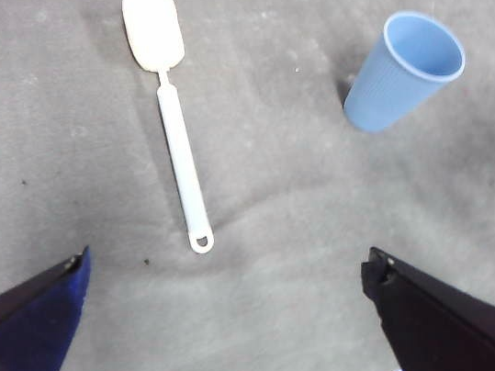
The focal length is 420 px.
Q1. For a two-finger grasp, how wide is the cup at 417,56? No need to be exact.
A1. 72 millimeters.

